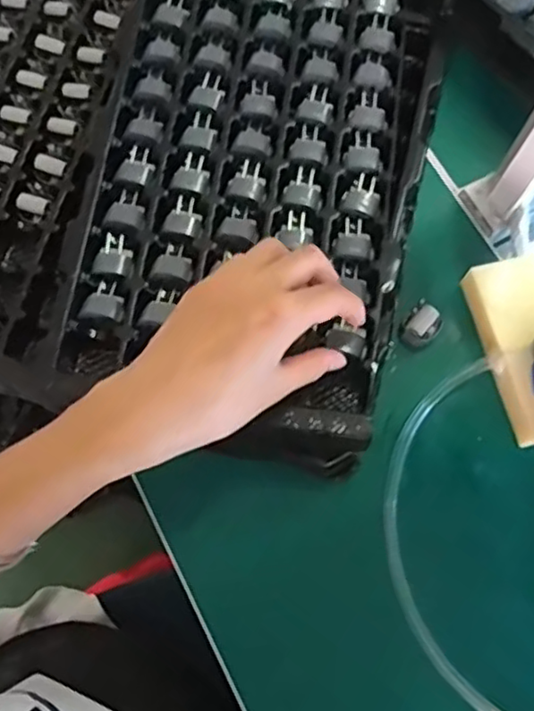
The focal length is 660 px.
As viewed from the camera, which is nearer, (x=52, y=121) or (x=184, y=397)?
(x=184, y=397)

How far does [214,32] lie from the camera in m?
0.47

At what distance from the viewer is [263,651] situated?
0.42 m

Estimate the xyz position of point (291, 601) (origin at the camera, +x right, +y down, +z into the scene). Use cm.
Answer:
(1.5, 15.8, 42.9)

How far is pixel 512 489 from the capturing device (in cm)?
42.8

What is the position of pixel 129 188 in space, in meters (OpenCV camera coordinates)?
(-0.091, -0.112, 0.438)

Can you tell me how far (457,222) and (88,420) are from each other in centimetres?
30.6

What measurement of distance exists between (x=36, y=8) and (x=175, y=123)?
0.18 m

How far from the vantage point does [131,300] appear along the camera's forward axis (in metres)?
0.41

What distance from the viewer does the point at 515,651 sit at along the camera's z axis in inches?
15.53

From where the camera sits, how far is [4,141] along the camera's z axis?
0.47 metres

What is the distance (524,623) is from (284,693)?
0.15m

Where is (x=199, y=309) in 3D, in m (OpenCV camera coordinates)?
(-0.034, -0.024, 0.336)

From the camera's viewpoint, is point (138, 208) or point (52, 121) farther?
point (52, 121)

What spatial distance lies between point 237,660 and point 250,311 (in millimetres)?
237

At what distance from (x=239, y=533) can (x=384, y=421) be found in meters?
0.12

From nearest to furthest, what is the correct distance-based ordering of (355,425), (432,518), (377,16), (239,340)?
1. (239,340)
2. (355,425)
3. (432,518)
4. (377,16)

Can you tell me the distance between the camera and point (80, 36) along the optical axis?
1.613ft

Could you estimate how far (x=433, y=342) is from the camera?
45.4 cm

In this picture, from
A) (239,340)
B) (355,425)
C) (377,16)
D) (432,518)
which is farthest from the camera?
(377,16)

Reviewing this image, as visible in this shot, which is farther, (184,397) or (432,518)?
(432,518)

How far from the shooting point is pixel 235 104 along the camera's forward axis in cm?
44.6

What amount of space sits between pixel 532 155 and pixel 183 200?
221 mm
